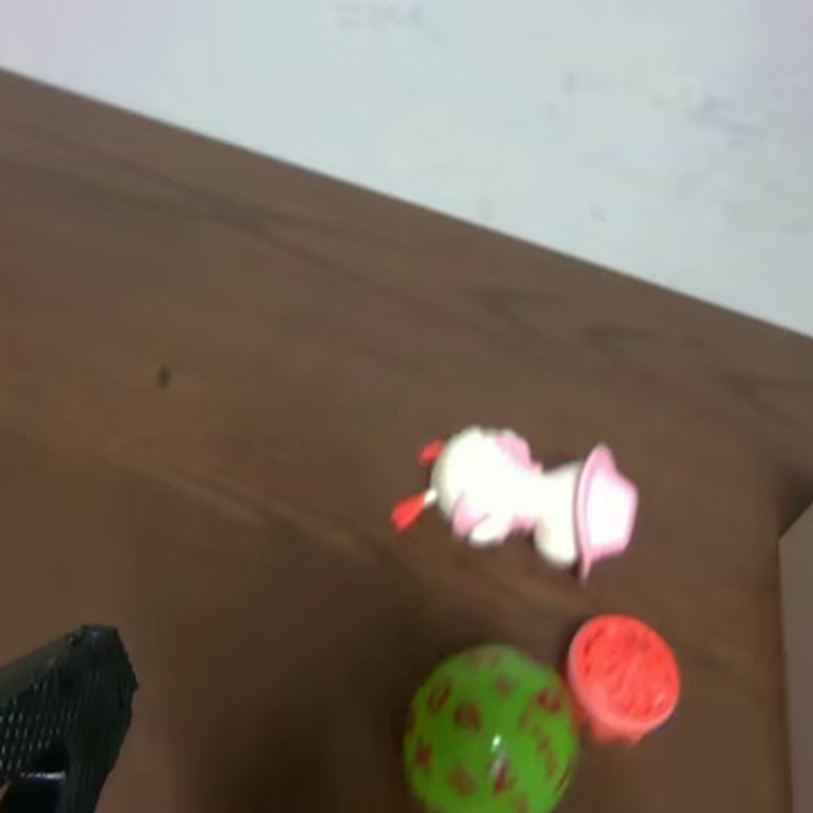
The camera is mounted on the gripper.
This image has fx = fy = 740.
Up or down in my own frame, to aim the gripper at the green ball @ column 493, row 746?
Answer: To aim directly at the green ball @ column 493, row 746, the end effector must shift, in its own frame, down.
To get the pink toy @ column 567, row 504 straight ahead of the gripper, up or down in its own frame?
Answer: In gripper coordinates, the vertical direction toward the pink toy @ column 567, row 504 is down.
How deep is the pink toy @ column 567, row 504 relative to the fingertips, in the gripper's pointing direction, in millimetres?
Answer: The along-axis distance from the fingertips to the pink toy @ column 567, row 504 works out to 234 mm.
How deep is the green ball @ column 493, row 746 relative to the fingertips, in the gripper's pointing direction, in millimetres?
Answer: The along-axis distance from the fingertips to the green ball @ column 493, row 746 works out to 104 mm.
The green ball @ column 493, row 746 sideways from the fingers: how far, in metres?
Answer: The side-to-side move that centers the gripper on the green ball @ column 493, row 746 is 0.010 m right.
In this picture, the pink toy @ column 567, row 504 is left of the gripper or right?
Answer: To reach the pink toy @ column 567, row 504, the hand has to go right.
